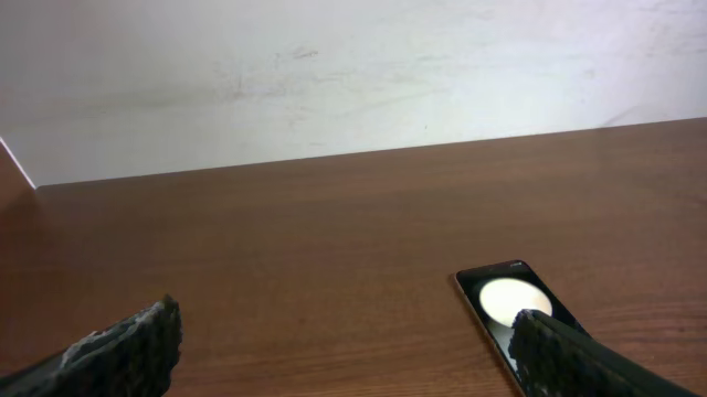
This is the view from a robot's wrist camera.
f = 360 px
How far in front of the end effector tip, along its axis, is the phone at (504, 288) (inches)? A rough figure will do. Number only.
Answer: 7
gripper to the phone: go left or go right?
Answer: right
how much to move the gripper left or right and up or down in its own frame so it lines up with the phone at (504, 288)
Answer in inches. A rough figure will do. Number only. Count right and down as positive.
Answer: [5, 6]
